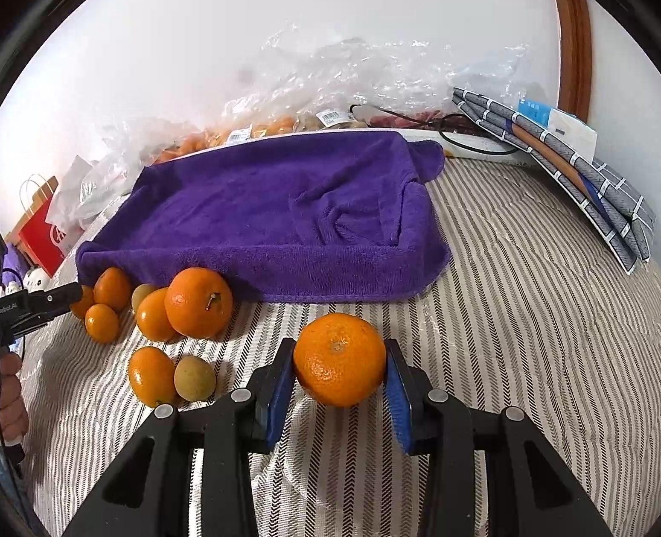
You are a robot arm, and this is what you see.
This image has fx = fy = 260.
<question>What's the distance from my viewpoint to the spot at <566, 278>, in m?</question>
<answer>0.140 m</answer>
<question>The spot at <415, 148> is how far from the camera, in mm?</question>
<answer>255 mm</answer>
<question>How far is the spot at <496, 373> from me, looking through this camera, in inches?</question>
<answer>4.3 in</answer>
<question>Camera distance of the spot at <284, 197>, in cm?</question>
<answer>24.0 cm</answer>
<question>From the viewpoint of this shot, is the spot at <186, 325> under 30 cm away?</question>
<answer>yes</answer>
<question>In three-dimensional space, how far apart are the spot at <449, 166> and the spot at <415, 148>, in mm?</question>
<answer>52 mm</answer>
